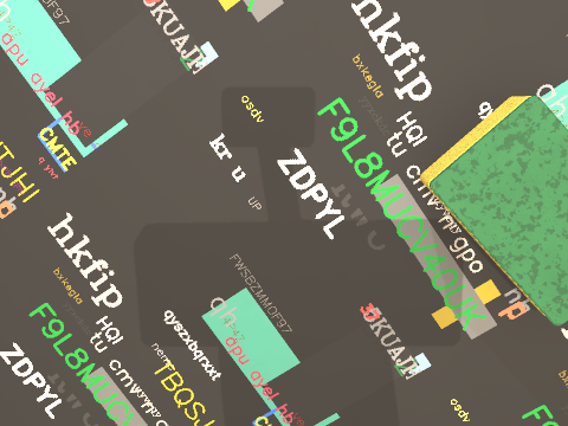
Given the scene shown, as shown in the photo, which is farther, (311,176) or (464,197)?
(311,176)

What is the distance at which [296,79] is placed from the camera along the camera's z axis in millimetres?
340

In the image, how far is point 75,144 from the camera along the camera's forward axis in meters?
0.360

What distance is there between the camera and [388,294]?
0.364m

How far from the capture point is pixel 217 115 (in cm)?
34.8

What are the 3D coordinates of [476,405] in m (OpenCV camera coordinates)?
(0.132, 0.132, 0.375)

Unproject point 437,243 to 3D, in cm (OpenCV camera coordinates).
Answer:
(9.9, 2.0, 35.4)

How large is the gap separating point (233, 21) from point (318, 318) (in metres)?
0.201

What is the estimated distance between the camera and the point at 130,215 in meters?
0.367

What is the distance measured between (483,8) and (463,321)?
196 mm

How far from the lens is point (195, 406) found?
392 mm

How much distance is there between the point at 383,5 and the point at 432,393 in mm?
256

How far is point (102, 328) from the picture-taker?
15.16 inches

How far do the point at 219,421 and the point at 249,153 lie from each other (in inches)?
7.68

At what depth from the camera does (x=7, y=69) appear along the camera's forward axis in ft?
1.158

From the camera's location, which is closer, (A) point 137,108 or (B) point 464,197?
(B) point 464,197

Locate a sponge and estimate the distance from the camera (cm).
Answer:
[541,208], 30.6 cm
